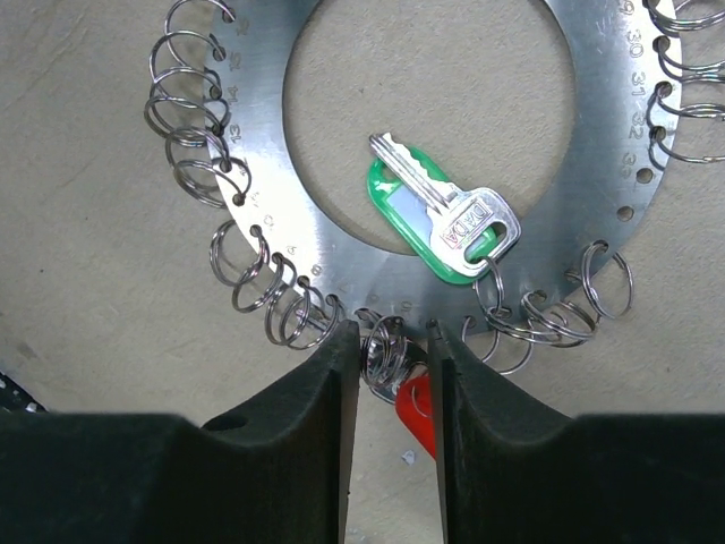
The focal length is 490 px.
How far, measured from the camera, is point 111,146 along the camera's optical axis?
0.178 metres

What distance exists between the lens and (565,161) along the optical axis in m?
0.139

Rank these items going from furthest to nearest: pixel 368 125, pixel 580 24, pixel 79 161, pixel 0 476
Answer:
pixel 79 161, pixel 368 125, pixel 580 24, pixel 0 476

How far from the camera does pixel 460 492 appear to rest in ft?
0.257

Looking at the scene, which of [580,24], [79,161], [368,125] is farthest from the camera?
[79,161]

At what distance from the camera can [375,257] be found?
16.1 cm

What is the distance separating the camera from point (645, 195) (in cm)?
13.5

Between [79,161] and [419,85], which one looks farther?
[79,161]

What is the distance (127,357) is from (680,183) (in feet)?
0.663

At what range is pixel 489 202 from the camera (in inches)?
5.65

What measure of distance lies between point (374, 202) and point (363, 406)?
0.073m

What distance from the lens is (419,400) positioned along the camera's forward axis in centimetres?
16.4

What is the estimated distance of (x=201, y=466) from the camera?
41mm

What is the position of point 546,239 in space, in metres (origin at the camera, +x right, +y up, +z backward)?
(0.056, 0.010, -0.145)

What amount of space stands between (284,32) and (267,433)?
0.127 metres

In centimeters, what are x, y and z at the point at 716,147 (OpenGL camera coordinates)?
(9.8, 3.4, -12.9)

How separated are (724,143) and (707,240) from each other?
0.089ft

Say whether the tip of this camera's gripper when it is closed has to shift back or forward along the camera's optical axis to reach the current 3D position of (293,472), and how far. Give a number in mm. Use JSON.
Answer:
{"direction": "back", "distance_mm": 90}

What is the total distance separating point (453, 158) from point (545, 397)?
0.083 metres

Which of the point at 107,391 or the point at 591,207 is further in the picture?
the point at 107,391

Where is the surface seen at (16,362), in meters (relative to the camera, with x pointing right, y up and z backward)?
(-0.144, -0.038, -0.214)

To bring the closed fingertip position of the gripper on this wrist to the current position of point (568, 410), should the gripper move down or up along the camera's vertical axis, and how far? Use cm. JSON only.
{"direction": "down", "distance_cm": 2.8}

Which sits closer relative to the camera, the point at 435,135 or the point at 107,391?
the point at 435,135

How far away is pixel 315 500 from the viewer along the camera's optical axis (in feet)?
0.240

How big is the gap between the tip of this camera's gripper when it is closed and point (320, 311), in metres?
0.033

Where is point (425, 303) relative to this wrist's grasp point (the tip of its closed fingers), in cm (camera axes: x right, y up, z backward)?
(1.1, 0.7, -1.1)

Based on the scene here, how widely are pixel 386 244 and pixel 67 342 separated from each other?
13.9 cm
